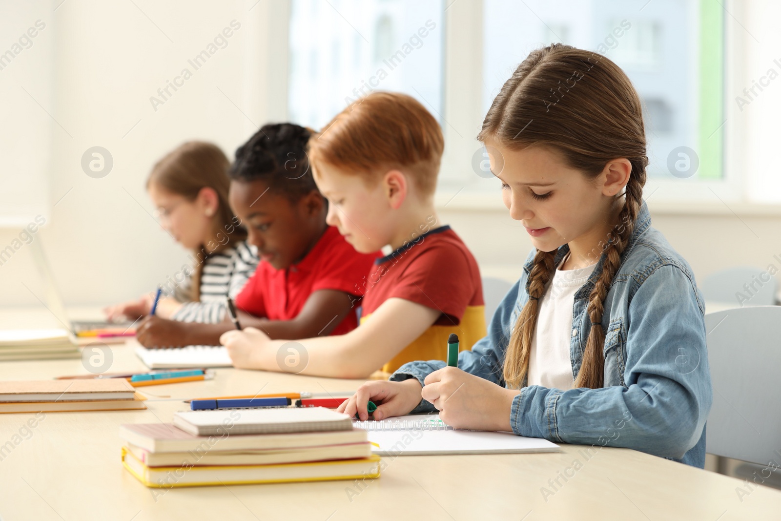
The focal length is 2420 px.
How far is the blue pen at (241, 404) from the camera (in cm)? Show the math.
Opposite edges: (190, 405), (291, 401)
Real size across the view: about 12.8 cm
Size in pixels = sqrt((291 - 190)^2 + (405 - 401)^2) = 101 px
Depth = focal length * real size / size in pixels = 2420 * 12.8 / 101 = 306.7 cm
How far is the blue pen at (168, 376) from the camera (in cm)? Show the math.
Opposite edges: (131, 378), (204, 371)
Real size across the view: about 10.4 cm
Size in pixels = sqrt((204 - 131)^2 + (378 - 371)^2) = 73 px
Depth = focal length * real size / size in pixels = 2420 * 10.4 / 73 = 344.8 cm
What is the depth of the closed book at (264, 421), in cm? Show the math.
Opposite edges: (174, 423), (351, 419)
Real size across the view: about 20.4 cm
Size in pixels = sqrt((351 - 174)^2 + (423 - 419)^2) = 177 px
Depth = focal length * real size / size in pixels = 2420 * 20.4 / 177 = 278.9 cm
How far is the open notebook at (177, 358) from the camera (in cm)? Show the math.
Opposite edges: (138, 356), (230, 357)
Real size across the view: about 13.7 cm
Size in pixels = sqrt((230 - 138)^2 + (357 - 356)^2) = 92 px
Depth = focal length * real size / size in pixels = 2420 * 13.7 / 92 = 360.4 cm
